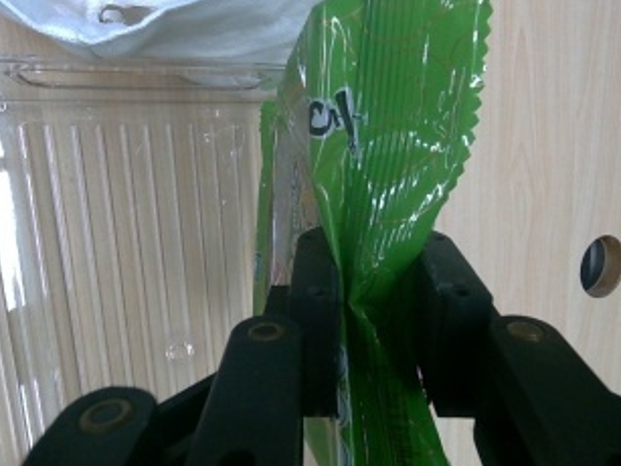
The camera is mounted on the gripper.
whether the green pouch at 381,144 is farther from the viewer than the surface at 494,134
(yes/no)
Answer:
No.
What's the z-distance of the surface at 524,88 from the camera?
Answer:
Around 281mm.
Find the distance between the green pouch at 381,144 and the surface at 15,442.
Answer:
Around 242mm.
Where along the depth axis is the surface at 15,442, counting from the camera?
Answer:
Around 216mm.
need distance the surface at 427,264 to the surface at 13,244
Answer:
Around 204mm.
